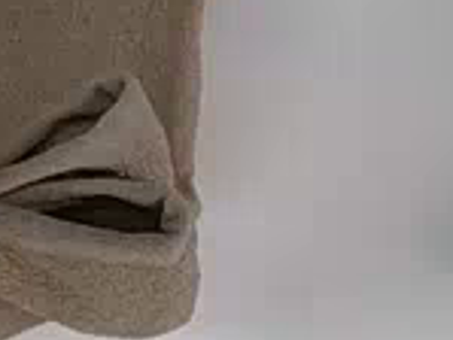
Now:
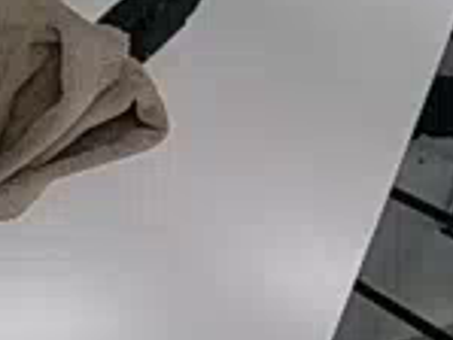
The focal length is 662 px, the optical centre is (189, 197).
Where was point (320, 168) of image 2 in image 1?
out of view
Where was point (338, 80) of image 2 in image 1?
out of view
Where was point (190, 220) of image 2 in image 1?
out of view
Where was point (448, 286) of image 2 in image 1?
out of view
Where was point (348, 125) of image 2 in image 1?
out of view
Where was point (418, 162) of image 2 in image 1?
out of view
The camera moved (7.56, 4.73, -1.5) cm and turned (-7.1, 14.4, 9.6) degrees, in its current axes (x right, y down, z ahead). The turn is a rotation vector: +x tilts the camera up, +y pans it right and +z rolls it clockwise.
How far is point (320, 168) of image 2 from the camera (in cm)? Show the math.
In image 1: out of view, so can't triangulate
Depth ~ 67.6 cm
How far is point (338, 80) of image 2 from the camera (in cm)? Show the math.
In image 1: out of view, so can't triangulate
Depth ~ 63.5 cm
